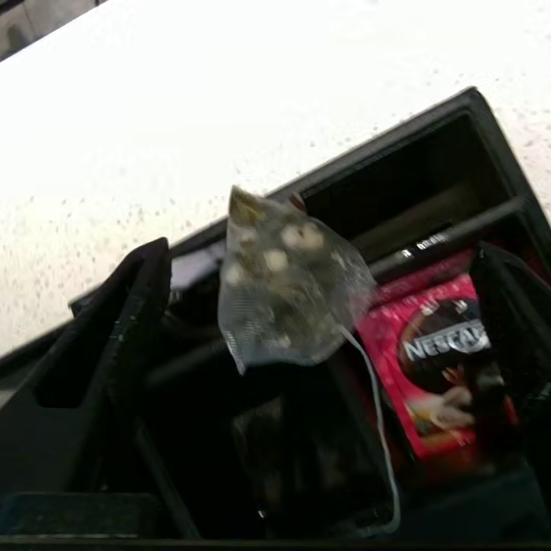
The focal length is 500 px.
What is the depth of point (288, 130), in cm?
27.9
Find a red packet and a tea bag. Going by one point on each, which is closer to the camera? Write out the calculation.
Red packet: pixel (441, 360), depth ~ 19.0 cm
Tea bag: pixel (284, 286), depth ~ 14.8 cm
Comparison: 14.8 < 19.0
Answer: tea bag
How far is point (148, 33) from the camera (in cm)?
30.2
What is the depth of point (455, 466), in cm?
18.3
